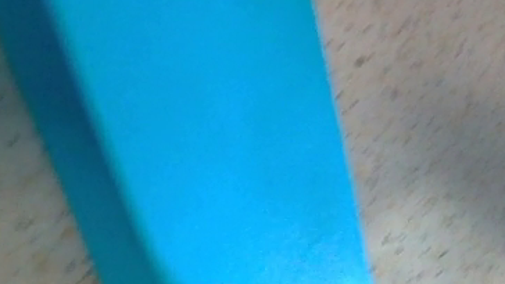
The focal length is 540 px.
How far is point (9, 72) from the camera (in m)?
0.128
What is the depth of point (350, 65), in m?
0.202
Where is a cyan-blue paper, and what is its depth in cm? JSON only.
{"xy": [149, 3], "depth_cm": 12.2}
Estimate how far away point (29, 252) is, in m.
0.136
